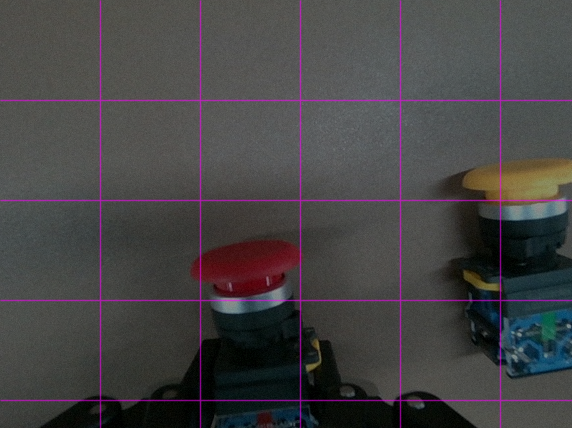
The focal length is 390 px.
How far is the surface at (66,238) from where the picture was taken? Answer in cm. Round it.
15 centimeters

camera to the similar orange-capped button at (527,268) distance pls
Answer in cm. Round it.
14 centimeters

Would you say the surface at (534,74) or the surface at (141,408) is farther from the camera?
the surface at (534,74)

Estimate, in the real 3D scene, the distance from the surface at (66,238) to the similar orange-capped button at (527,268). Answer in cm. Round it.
18 centimeters

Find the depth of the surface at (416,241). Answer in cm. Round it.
16 centimeters

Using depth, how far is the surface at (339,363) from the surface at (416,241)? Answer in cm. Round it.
6 centimeters

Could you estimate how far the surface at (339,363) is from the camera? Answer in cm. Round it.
16 centimeters

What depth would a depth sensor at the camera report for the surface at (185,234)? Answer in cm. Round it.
16 centimeters

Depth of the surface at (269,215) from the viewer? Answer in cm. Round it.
16 centimeters

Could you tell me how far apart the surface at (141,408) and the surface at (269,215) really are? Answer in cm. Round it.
8 centimeters

